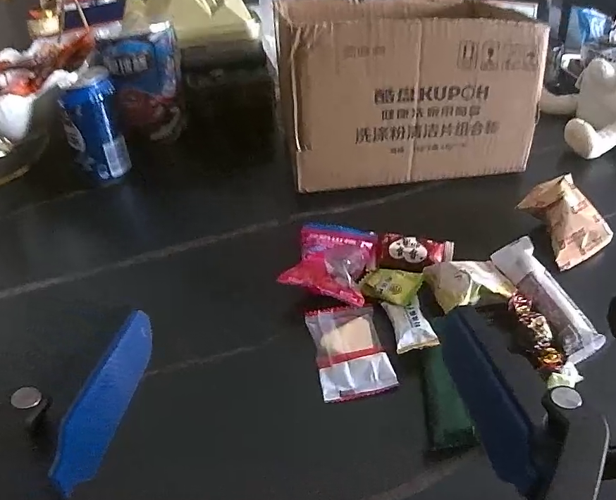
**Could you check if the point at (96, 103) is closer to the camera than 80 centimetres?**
yes

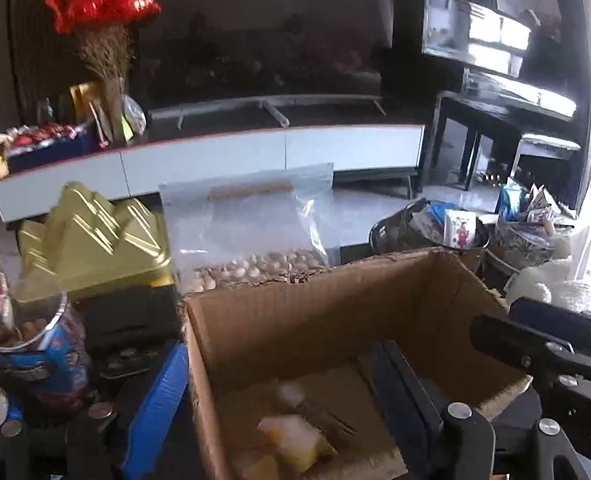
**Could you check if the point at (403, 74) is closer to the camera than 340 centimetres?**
yes

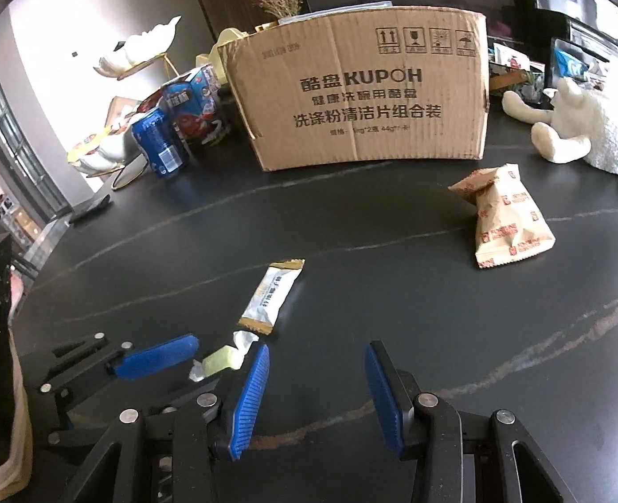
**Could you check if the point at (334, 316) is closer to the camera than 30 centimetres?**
yes

